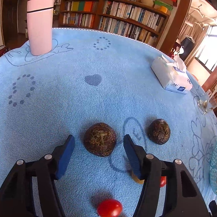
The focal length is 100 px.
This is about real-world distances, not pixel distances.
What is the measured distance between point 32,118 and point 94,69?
144mm

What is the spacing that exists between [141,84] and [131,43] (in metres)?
0.186

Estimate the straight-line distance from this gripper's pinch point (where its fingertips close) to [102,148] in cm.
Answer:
2.6

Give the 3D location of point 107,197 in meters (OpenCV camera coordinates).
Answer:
(0.001, 0.104, 0.088)

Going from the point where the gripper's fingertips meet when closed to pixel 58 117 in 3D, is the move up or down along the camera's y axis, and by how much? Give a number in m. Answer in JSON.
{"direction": "up", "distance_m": 0.025}

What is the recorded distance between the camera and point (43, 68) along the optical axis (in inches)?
6.16

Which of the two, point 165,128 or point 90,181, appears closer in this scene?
point 90,181

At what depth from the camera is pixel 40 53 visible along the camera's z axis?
192mm

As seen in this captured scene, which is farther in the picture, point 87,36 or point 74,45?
point 87,36

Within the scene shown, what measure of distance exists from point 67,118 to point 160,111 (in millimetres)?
166

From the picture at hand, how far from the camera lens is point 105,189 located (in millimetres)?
93

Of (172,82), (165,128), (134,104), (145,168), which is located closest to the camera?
(145,168)

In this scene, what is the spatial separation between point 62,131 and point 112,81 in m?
0.125

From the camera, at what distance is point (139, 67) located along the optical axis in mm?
250

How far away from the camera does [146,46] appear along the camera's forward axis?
307 millimetres

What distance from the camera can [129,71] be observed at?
22.4 cm

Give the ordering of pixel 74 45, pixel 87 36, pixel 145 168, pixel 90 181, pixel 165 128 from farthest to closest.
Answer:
pixel 87 36, pixel 74 45, pixel 165 128, pixel 90 181, pixel 145 168

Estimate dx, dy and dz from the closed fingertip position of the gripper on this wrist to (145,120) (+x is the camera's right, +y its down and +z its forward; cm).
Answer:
(7.3, -1.7, 3.2)

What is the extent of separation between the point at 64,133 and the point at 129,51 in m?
0.290

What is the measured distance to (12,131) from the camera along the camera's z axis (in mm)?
86

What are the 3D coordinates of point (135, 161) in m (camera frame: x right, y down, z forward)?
(0.024, 0.045, 0.078)

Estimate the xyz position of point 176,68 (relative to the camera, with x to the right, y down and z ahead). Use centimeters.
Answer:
(19.2, -11.1, 22.3)

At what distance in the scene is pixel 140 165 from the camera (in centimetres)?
6.9

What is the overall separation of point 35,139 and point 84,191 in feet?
0.278

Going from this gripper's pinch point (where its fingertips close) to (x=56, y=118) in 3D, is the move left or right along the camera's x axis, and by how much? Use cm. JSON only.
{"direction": "left", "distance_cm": 5.4}

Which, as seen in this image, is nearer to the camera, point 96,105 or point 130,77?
point 96,105

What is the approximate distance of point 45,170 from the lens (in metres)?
0.053
